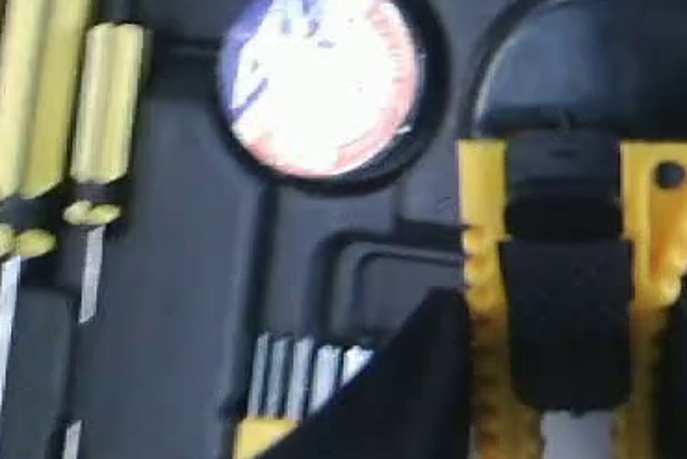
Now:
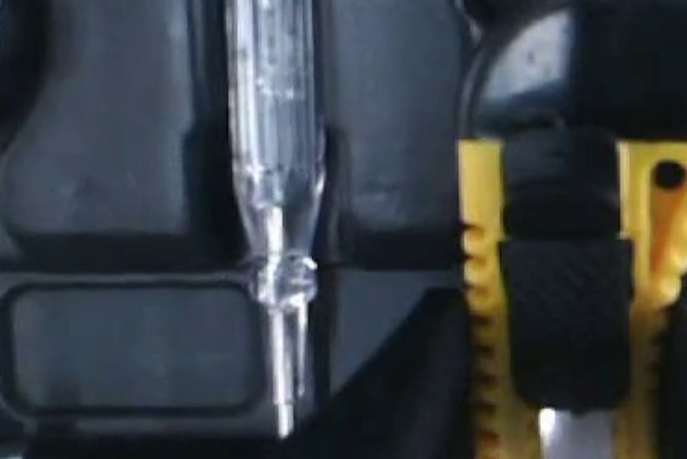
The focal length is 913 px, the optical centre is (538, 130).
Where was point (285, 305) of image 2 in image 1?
hidden
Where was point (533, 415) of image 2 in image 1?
moved
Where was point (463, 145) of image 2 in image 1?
moved
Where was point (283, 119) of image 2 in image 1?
hidden
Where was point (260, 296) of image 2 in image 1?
hidden
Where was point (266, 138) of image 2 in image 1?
hidden
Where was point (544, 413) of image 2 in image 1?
moved
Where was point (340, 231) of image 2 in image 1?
hidden
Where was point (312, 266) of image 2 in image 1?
hidden
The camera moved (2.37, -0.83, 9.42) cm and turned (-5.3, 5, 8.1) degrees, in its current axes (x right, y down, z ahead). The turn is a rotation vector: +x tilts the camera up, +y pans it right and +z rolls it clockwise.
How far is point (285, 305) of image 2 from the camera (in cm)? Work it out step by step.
In image 1: hidden, so can't triangulate
Estimated depth ~ 14.0 cm
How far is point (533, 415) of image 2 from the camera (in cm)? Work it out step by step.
In image 1: it moved, so can't triangulate
Estimated depth ~ 11.3 cm
